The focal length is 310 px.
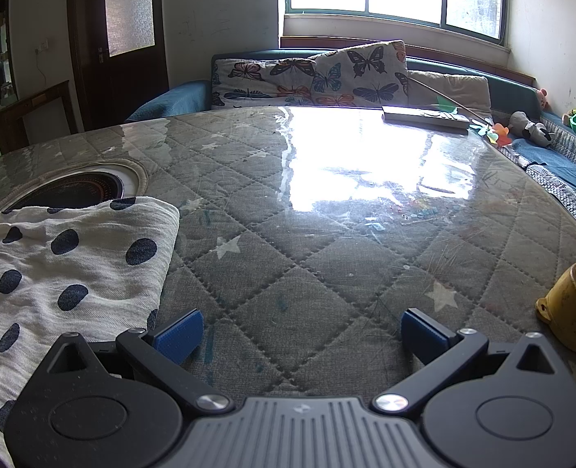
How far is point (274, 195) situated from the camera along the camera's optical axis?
0.924ft

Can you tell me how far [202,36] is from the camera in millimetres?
1652

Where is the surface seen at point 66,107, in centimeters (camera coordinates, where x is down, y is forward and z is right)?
(-105.3, 185.4, -186.7)

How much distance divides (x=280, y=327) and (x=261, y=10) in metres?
2.05

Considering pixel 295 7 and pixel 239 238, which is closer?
pixel 239 238

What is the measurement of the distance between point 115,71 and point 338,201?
2.61m

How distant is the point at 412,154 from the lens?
353 millimetres

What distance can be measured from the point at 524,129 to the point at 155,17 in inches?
105.32

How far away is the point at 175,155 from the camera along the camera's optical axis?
38.2 cm

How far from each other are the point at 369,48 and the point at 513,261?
1696 millimetres

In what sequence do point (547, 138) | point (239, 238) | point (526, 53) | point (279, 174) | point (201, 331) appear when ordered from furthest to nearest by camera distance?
point (526, 53)
point (547, 138)
point (279, 174)
point (239, 238)
point (201, 331)

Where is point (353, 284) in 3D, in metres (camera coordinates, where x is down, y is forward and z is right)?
(0.032, 0.187, 0.041)

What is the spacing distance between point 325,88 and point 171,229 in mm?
1588

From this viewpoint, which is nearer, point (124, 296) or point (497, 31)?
point (124, 296)

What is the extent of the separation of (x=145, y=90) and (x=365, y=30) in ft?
6.11

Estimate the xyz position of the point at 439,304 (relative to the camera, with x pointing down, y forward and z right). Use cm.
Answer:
(4.4, 16.8, 9.4)

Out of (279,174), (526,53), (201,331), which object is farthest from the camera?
(526,53)

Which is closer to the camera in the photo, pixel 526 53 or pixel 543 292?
pixel 543 292

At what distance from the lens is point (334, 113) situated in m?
0.51

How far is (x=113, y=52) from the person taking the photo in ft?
6.29

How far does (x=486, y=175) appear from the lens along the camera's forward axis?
311mm

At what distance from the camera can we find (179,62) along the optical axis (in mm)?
1751

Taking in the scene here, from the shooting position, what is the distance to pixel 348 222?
24.2 cm
